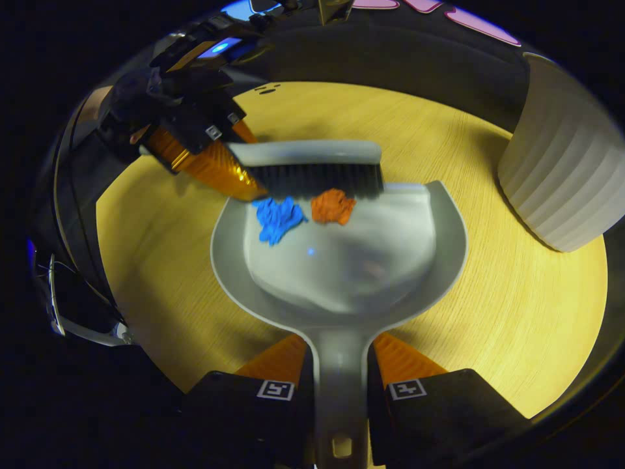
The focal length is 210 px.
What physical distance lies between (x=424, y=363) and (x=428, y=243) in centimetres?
10.8

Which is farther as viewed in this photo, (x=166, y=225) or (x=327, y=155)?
(x=166, y=225)

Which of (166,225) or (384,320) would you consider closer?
(384,320)

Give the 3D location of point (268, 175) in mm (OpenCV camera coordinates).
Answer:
(-41, -60, 179)

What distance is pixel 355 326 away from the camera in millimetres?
118

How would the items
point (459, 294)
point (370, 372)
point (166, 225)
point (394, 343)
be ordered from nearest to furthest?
point (370, 372) → point (394, 343) → point (459, 294) → point (166, 225)

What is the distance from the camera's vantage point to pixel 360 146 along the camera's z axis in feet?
0.491

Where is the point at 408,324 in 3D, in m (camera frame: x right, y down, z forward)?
(0.072, 0.079, 0.134)

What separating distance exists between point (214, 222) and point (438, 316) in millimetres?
248

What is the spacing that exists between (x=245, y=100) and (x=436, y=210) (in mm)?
607

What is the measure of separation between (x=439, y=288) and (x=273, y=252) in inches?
5.30

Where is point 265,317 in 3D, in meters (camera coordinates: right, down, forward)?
(-0.031, 0.060, 0.122)

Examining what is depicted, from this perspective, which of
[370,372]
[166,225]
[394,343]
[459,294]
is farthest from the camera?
[166,225]

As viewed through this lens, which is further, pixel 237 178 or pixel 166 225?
pixel 166 225

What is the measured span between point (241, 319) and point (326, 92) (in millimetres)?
538

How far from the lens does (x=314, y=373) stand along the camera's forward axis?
0.251 feet

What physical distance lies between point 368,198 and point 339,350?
0.143m

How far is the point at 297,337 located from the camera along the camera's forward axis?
11.1 cm

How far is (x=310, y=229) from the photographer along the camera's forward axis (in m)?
0.182

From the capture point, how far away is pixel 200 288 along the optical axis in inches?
7.16

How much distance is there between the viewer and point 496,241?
149mm

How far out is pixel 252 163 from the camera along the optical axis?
0.163m

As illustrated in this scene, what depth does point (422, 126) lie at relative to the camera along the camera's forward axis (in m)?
0.268
